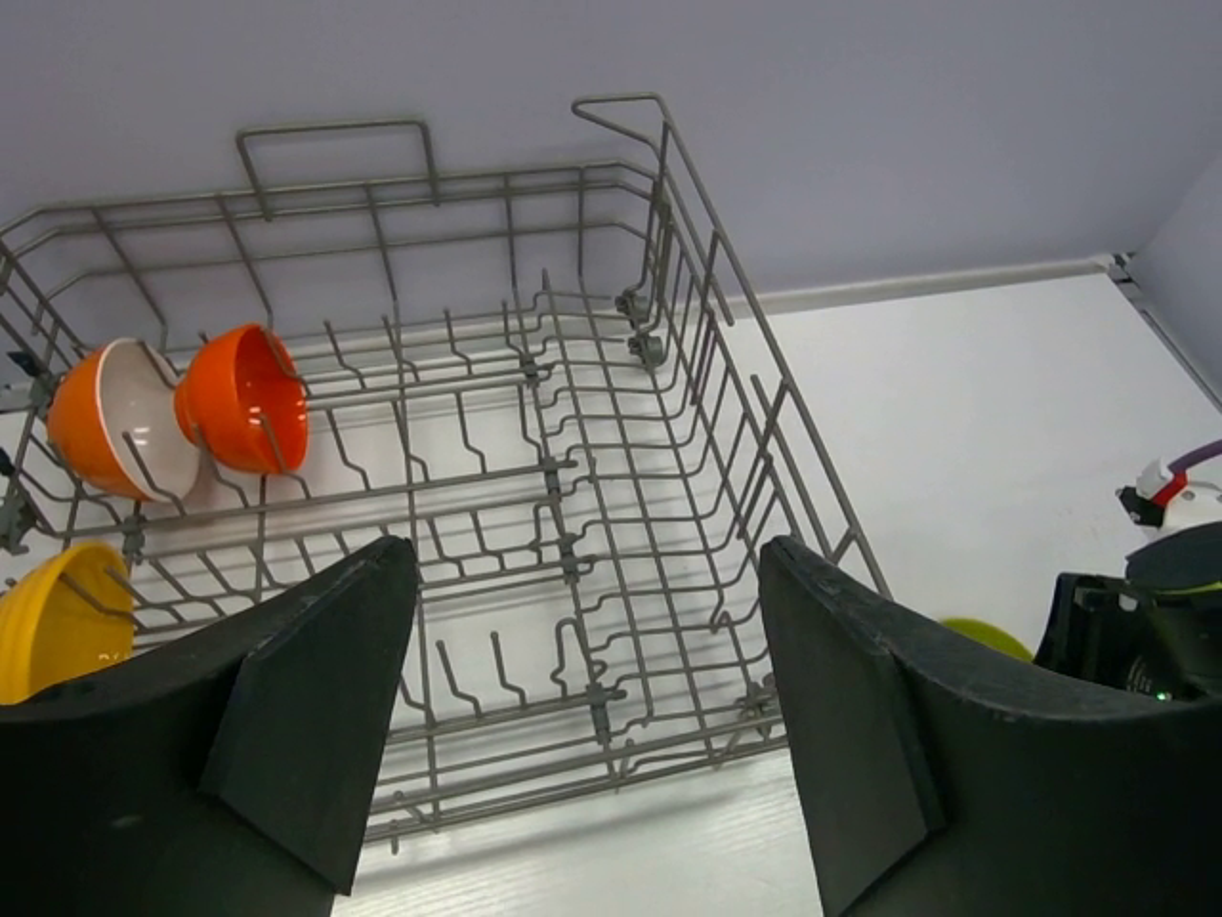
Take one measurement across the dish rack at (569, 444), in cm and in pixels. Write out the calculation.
True size: about 49.2 cm
Edges: (328, 123), (507, 813)
Apparent size = sqrt((507 - 328)^2 + (813 - 123)^2) = 713 px
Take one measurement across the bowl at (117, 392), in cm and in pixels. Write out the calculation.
True size: about 10.0 cm
Edges: (94, 351), (141, 499)
Apparent size = sqrt((141 - 94)^2 + (499 - 351)^2) = 155 px
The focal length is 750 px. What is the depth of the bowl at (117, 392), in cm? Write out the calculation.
Depth = focal length * true size / apparent size = 750 * 10.0 / 155 = 48.4 cm
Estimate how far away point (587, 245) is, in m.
0.665
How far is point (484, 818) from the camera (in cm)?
47.9
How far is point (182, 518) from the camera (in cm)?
54.0
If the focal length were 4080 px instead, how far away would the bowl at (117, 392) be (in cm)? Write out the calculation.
Depth = focal length * true size / apparent size = 4080 * 10.0 / 155 = 263.2 cm
